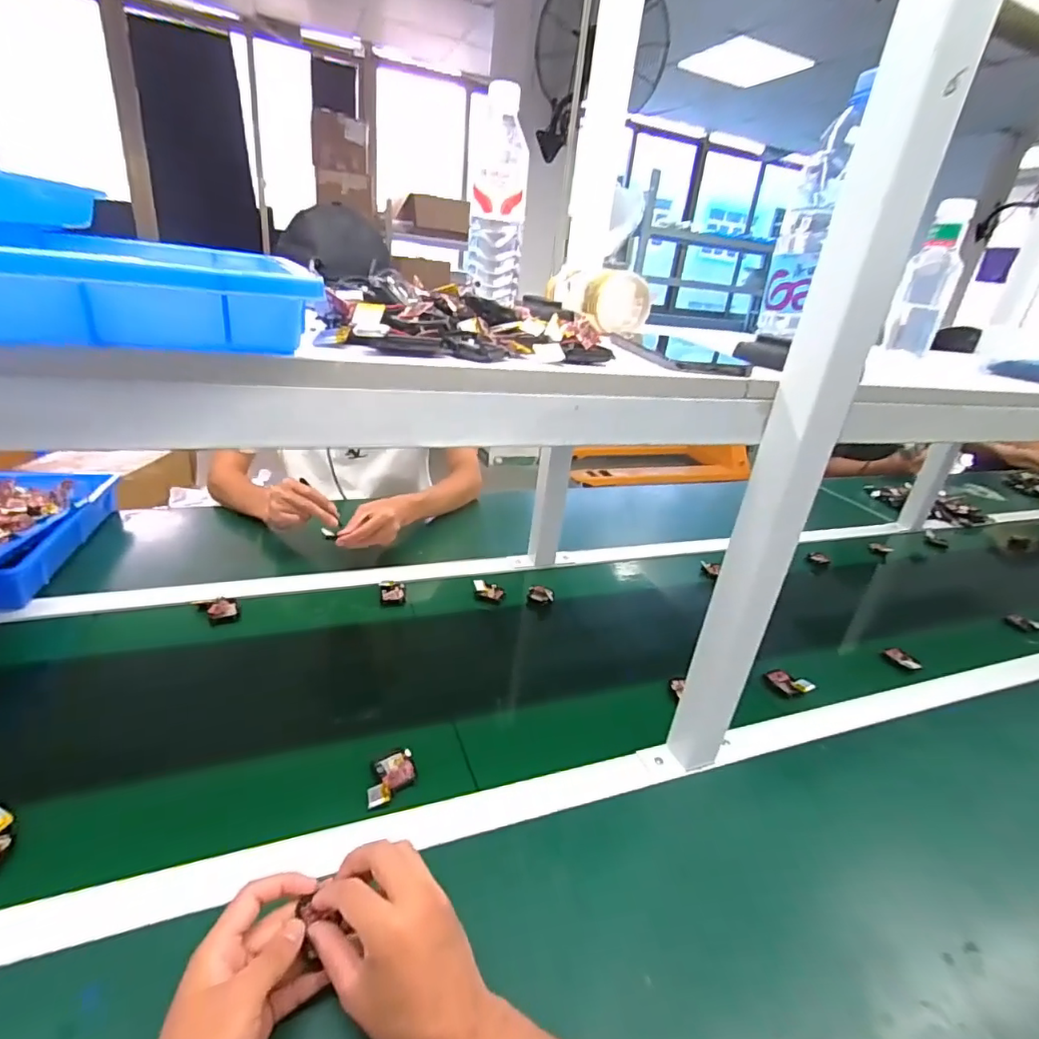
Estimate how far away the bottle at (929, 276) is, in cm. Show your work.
Edges: (961, 198), (902, 351)
Actual size ≈ 23.1 cm
Size in the image = √((961 - 902)² + (351 - 198)²) = 164 px
Focal length ≈ 540 px
Depth = focal length · actual size / size in the image = 540 · 23.1 / 164 = 76.1 cm
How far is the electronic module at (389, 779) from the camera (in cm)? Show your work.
Edges: (408, 748), (368, 809)
Actual size ≈ 7.2 cm
Size in the image = √((408 - 368)² + (809 - 748)²) = 73 px
Depth = focal length · actual size / size in the image = 540 · 7.2 / 73 = 53.3 cm
